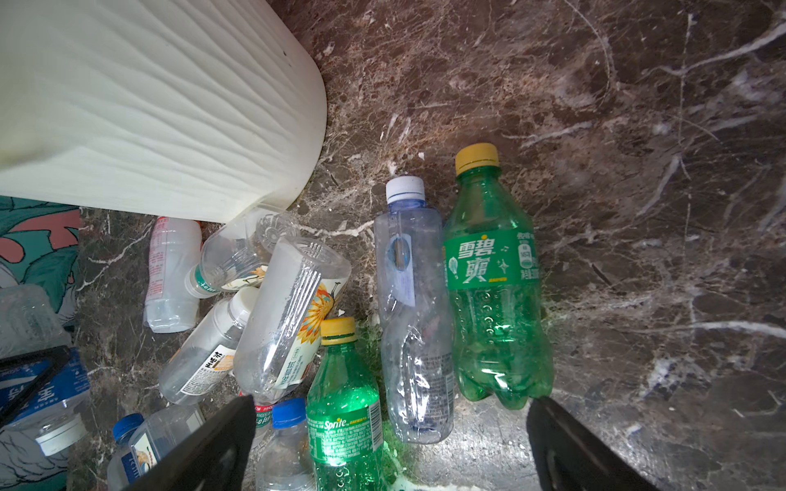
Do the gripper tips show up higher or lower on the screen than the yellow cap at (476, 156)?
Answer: lower
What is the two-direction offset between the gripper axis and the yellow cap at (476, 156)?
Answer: right 5.9 cm, up 5.8 cm
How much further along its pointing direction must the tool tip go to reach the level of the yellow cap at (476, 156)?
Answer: 13.9 cm
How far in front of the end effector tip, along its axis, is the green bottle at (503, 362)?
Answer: 5.8 cm
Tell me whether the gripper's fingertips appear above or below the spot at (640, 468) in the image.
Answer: above
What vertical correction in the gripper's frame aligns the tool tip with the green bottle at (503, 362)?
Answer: down 4.0 cm
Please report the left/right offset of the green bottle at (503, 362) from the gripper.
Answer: right 6.7 cm
